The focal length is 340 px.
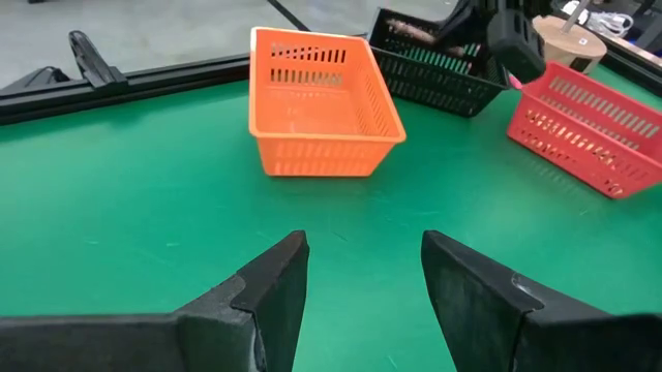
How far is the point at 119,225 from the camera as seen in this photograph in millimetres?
230

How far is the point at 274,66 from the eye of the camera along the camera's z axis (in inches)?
13.44

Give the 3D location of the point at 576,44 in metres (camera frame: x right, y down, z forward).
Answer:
(0.368, -0.218, 0.502)

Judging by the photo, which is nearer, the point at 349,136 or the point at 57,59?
the point at 349,136

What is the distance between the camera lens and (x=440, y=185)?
0.315 metres

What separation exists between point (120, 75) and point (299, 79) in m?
0.166

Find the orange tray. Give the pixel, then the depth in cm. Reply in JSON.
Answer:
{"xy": [322, 103], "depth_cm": 35.1}

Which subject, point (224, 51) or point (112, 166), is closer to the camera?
point (112, 166)

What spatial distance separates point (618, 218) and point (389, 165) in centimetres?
23.4

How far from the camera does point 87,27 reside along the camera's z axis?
168.8 centimetres

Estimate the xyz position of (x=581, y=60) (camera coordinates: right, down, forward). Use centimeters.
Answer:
(36.8, -19.0, 49.2)

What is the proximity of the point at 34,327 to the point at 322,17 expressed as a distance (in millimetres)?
2188

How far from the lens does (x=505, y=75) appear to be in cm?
35.6

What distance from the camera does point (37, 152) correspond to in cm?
25.5

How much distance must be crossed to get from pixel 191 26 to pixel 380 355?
2073 millimetres

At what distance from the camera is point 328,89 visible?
0.364 meters

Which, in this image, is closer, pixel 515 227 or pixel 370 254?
pixel 370 254

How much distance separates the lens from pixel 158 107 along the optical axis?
30.9cm
